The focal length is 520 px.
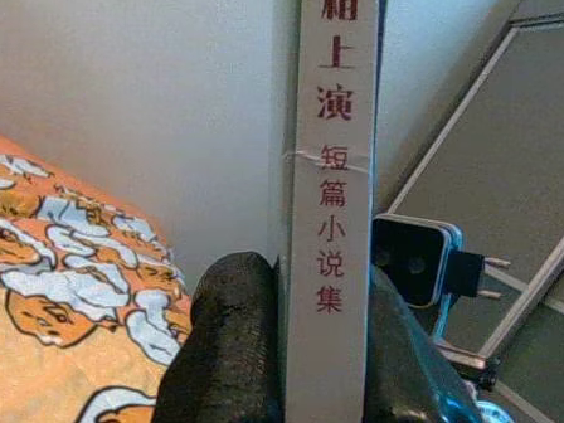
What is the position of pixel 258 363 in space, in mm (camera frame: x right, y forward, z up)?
(-3, 63, -19)

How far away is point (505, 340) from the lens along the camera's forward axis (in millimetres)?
1265

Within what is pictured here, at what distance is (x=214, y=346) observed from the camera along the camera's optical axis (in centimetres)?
6.6

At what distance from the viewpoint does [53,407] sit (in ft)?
1.633

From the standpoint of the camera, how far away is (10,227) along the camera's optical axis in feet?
2.800

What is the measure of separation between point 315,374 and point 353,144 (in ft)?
0.096

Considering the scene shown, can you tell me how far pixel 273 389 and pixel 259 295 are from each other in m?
0.018

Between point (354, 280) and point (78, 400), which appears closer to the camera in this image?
point (354, 280)

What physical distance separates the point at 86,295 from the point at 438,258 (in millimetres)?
667

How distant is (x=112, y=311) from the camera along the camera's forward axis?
783 mm

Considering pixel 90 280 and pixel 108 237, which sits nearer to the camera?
pixel 90 280

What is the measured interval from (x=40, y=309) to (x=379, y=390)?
697 millimetres

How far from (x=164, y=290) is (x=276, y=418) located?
3.282 ft

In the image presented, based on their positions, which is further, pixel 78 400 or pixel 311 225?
pixel 78 400

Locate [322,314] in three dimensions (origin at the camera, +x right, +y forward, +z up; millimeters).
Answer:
(5, 63, -13)

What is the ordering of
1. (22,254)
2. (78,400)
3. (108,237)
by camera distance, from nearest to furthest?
1. (78,400)
2. (22,254)
3. (108,237)

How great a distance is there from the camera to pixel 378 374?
62mm

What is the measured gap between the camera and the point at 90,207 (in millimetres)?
1247

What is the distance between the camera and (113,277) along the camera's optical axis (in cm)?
92.2

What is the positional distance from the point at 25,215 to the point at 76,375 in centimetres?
49.5

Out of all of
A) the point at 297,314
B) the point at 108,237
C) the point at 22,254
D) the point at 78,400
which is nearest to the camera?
the point at 297,314

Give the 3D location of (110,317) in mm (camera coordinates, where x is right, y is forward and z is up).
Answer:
(-262, 759, -163)

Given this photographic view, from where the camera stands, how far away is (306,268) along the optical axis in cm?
6.4
